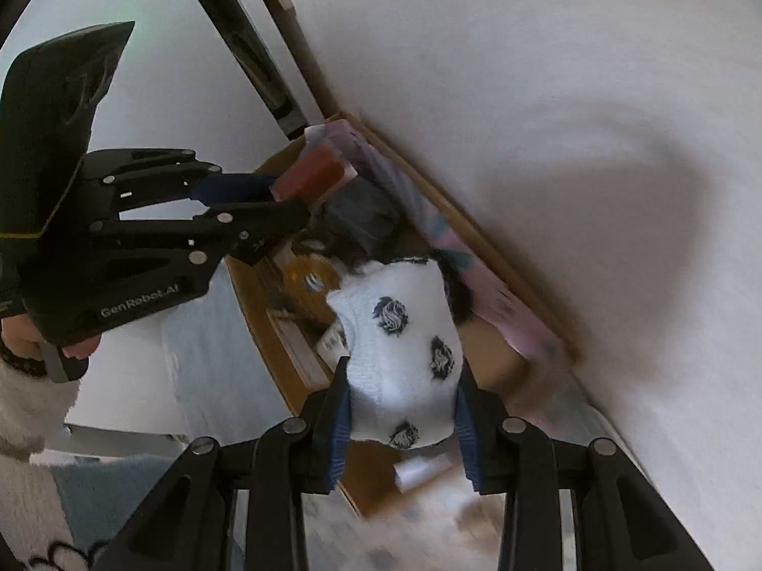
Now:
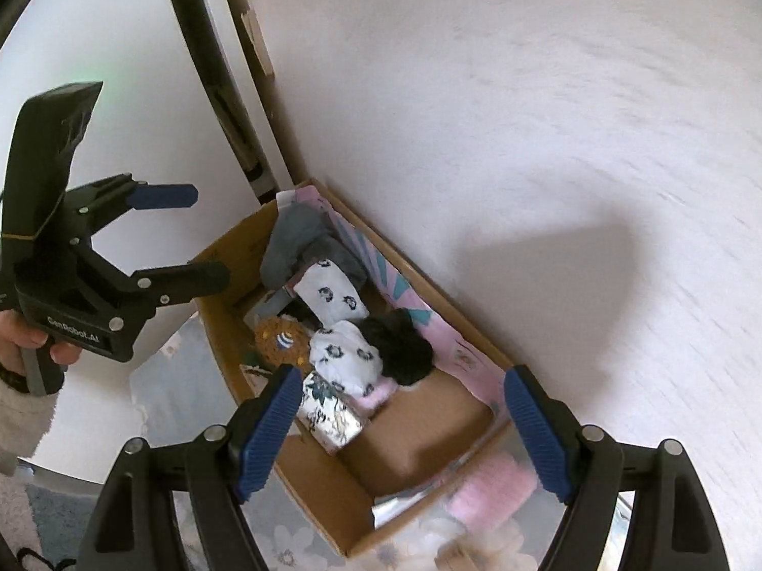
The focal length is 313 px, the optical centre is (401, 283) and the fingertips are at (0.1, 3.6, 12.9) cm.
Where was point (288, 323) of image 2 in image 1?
[318, 264]
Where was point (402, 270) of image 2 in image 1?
[441, 208]
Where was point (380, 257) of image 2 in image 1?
[418, 194]
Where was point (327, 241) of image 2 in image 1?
[361, 176]
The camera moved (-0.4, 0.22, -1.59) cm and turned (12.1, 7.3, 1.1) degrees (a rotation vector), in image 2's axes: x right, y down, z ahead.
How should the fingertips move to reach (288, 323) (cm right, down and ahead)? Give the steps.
Match in image 1: (318, 264)
Lens distortion: too large to triangulate
Estimated depth ≈ 27.7 cm
Right of the camera ≈ -10.5 cm
Down from the camera ≈ 3.8 cm
From the fingertips = (right, down, depth) - fingertips = (-10.5, 3.8, 27.7) - (0.1, 3.6, 12.9) = (-10.6, 0.2, 14.8) cm
If I closed now, would that point be between the fingertips? no
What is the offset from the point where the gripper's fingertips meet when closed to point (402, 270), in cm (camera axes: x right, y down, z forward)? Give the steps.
Match in image 1: (441, 208)
Lens distortion: small
Corrected for the turn = (441, 208) rotated by (-12.1, -7.3, -1.1) degrees = (399, 276)
Parallax in y = 276 - 270 = 6 px, too small to triangulate
Estimated depth ≈ 27.0 cm
Right of the camera = (x - centre x) * depth / focal length = (402 - 401) * 27.0 / 313 = 0.1 cm
Down from the camera = (y - centre y) * depth / focal length = (270 - 283) * 27.0 / 313 = -1.1 cm
From the fingertips = (right, down, depth) - fingertips = (0.1, -1.1, 27.0) - (0.1, 3.6, 12.9) = (0.0, -4.7, 14.1) cm
If I closed now, would that point be between the fingertips? no
